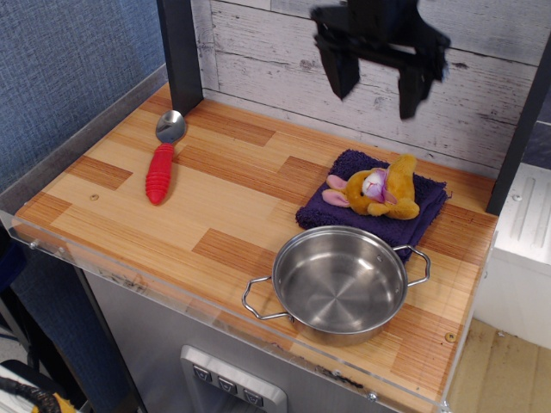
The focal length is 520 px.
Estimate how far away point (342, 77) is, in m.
0.394
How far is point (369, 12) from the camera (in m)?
0.326
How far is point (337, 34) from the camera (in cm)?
37.3
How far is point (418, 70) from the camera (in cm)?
33.7
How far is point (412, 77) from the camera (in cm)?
34.1
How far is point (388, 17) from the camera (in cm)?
32.7
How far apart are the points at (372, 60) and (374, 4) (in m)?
0.053
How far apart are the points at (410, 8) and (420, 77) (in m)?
0.048
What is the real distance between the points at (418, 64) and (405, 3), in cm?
4.1
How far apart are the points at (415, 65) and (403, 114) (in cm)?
4.5
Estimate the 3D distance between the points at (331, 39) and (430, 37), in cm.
7.3
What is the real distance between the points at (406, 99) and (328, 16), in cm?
7.9
